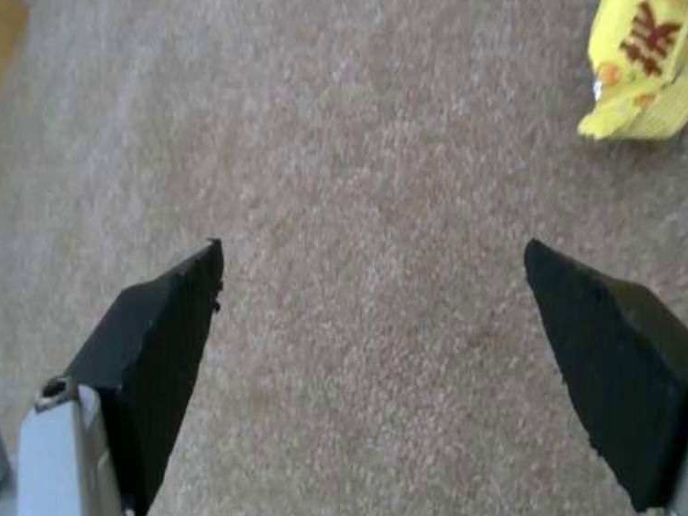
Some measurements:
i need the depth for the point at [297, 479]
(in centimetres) 23.2 centimetres.
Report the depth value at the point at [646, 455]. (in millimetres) 85 millimetres.
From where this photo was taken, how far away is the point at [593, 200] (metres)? 0.180 metres.
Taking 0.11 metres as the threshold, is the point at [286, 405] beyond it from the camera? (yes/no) Yes.
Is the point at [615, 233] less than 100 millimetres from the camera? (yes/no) No.
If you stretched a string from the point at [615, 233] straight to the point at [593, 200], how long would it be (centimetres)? 1.4 centimetres.
